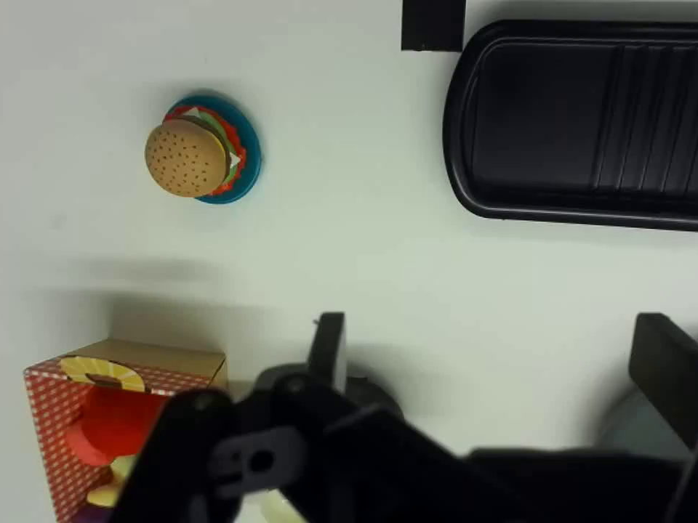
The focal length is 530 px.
how far is it the small teal plate @ (x=250, y=163) to the toy burger @ (x=188, y=155)
Answer: 63 millimeters
What is the depth separation between the black tray @ (x=534, y=123) and pixel (x=193, y=332), the farther of the two?
Answer: 169 millimeters
Check which of pixel (x=528, y=476) and pixel (x=61, y=164) is farther from the camera.
Answer: pixel (x=61, y=164)
From where this photo was taken, how far away is the small teal plate @ (x=250, y=163)?
Answer: 498 millimeters
Can you tell how far pixel (x=513, y=436) is from the camera?
Answer: 556 millimeters
Looking at this photo, what's the depth of pixel (x=133, y=136)?
Answer: 526 millimeters
